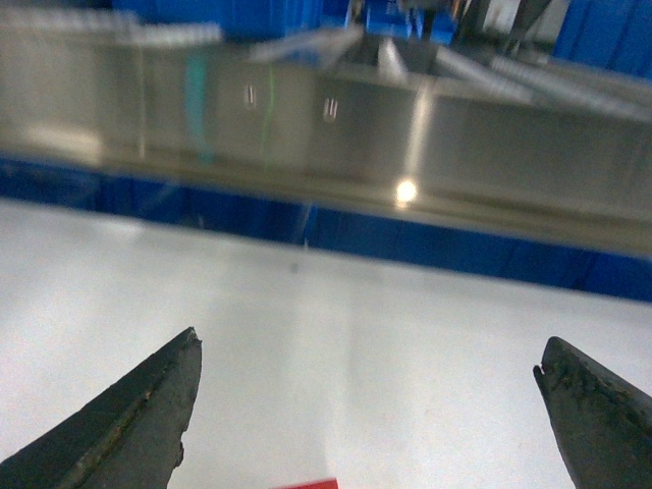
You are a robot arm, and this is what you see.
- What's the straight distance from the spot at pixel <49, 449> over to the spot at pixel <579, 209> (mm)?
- In the real scene, the spot at pixel <49, 449> and the spot at pixel <579, 209> are separated by 350 mm, point to point.
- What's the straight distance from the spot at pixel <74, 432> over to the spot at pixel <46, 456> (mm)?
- In the real scene, the spot at pixel <74, 432> and the spot at pixel <46, 456> are separated by 5 mm, point to point.
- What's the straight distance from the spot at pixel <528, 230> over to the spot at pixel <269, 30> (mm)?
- In the real scene, the spot at pixel <528, 230> and the spot at pixel <269, 30> are separated by 599 mm, point to point.
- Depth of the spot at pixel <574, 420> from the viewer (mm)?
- Looking through the camera, the spot at pixel <574, 420> is about 87 mm away.
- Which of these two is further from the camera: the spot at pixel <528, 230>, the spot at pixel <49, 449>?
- When the spot at pixel <528, 230> and the spot at pixel <49, 449> are compared by camera distance, the farther is the spot at pixel <528, 230>.
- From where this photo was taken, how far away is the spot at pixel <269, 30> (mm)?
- The spot at pixel <269, 30> sits 713 mm from the camera.
